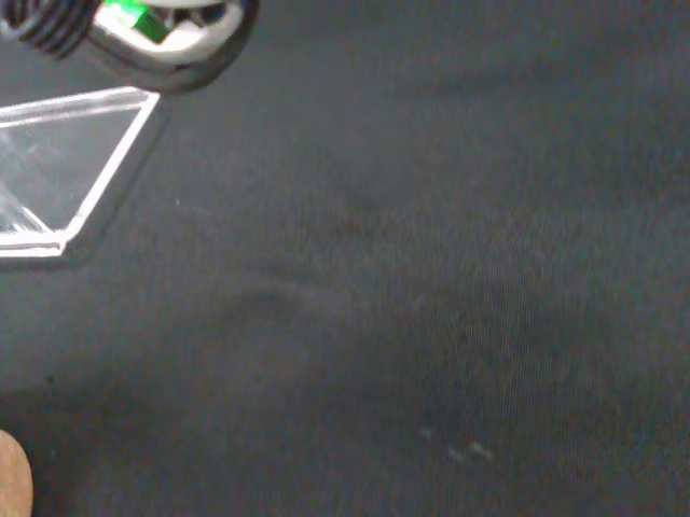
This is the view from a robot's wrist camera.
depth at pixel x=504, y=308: 18.8cm.
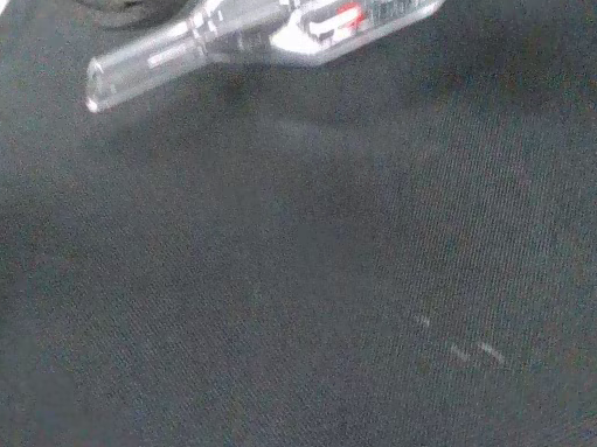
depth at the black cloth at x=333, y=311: 16.2cm.
